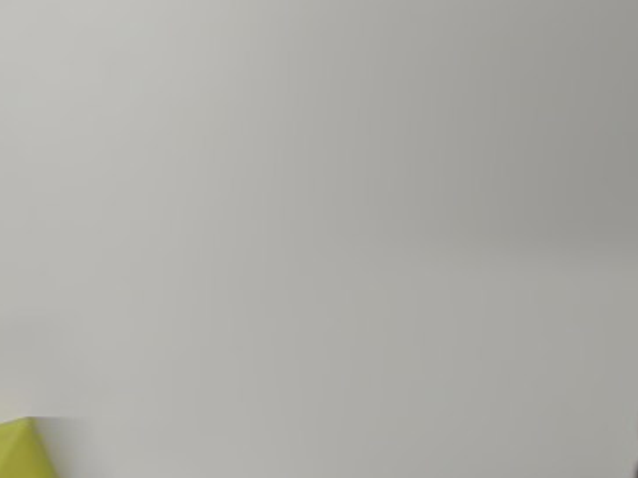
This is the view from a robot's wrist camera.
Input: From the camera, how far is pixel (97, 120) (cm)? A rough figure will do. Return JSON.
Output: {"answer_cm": 43}
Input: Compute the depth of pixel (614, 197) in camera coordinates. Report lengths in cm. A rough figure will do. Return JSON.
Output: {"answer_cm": 44}
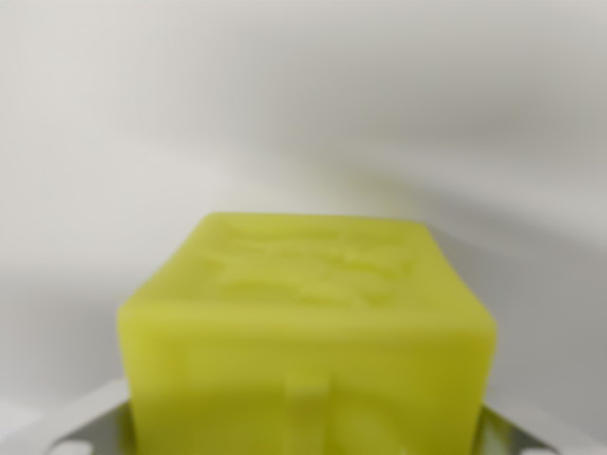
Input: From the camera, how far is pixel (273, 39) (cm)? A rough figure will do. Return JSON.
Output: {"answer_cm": 10}
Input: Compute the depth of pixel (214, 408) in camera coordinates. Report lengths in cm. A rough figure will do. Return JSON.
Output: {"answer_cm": 7}
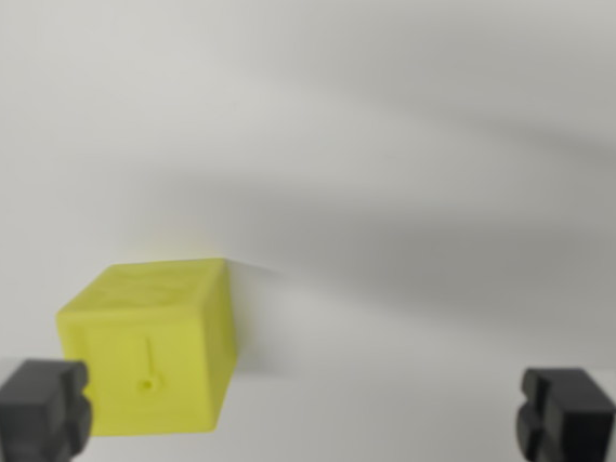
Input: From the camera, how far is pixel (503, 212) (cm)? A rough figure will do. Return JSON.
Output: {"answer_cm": 24}
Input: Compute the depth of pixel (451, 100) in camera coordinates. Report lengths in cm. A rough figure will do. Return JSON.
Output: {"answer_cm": 23}
